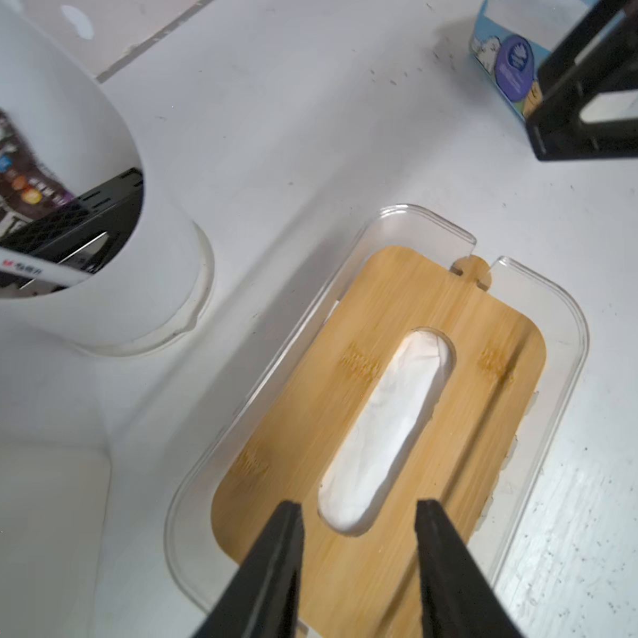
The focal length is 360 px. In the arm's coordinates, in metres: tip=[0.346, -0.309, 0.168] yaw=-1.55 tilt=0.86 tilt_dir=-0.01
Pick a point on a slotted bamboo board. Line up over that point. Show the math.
Slotted bamboo board: pixel (359, 577)
Going straight down, the gripper lands at: (357, 496)
Error right in the image ≈ 0.000 m
Error up in the image ≈ -0.029 m
Image right, in the arm's axes = (cos(yaw), sin(yaw)) = (cos(-1.55), sin(-1.55)) = (0.021, -1.000)
Image up, in the arm's axes = (-sin(yaw), cos(yaw)) = (1.000, 0.021)
Move = error right * image right + error up * image up = 0.000 * (0.021, -1.000) + (-0.029) * (1.000, 0.021) = (-0.029, -0.001) m
Goal = tip + move = (0.346, -0.309) + (-0.029, -0.001) = (0.317, -0.310) m
Length of the move = sqrt((-0.029)^2 + (-0.001)^2) = 0.029 m
Lined up before moving (within 0.02 m)? 0.029 >= 0.02, so no
